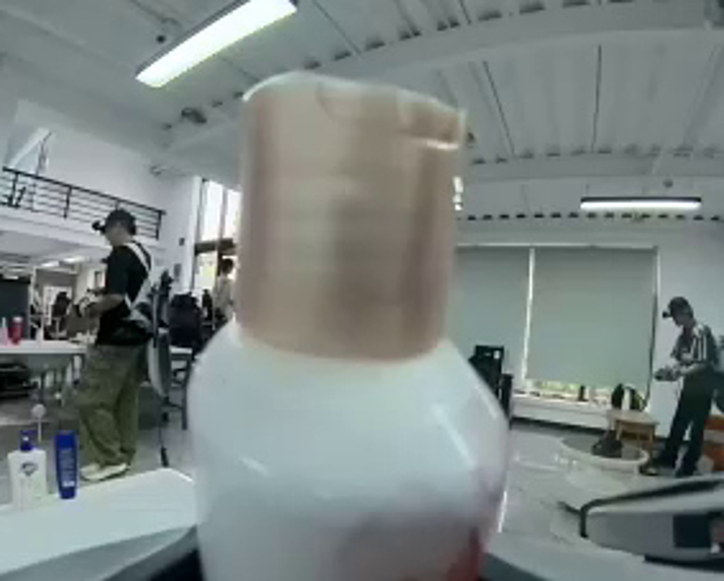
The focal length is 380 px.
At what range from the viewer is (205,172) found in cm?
389.1

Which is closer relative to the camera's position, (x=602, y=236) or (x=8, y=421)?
(x=8, y=421)

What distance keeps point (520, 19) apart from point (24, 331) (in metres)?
3.977

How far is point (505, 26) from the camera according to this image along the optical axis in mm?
1957

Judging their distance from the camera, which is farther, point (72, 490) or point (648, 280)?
point (648, 280)

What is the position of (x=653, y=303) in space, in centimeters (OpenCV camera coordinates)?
(407.1, 7.7, 483.1)

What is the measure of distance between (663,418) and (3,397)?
7.558 metres

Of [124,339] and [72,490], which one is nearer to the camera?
[72,490]

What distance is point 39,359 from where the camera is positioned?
219.2 centimetres

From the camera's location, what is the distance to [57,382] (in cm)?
271.7

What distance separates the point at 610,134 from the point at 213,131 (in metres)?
3.370

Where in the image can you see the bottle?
[338, 490]

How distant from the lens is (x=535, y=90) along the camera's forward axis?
263.8cm

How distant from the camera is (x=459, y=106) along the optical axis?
2972 millimetres

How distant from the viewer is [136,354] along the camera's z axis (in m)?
2.116

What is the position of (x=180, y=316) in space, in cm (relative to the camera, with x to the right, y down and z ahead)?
(-235.6, 29.8, 466.0)

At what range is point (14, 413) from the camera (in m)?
2.066

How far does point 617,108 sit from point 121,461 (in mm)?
4360
